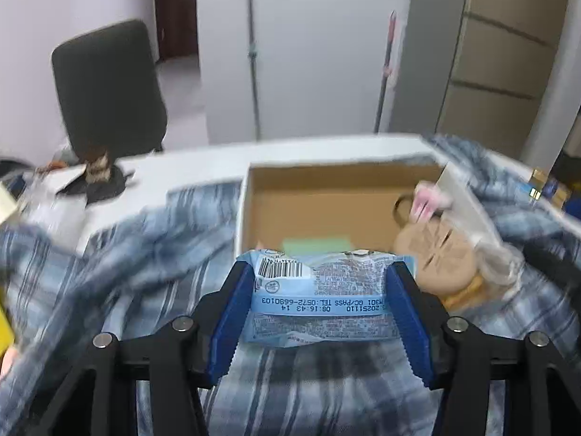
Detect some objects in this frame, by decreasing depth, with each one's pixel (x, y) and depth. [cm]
1. dark gray office chair: [111, 102]; 74.2 cm
2. cardboard box: [355, 201]; 32.8 cm
3. green sponge: [295, 247]; 26.0 cm

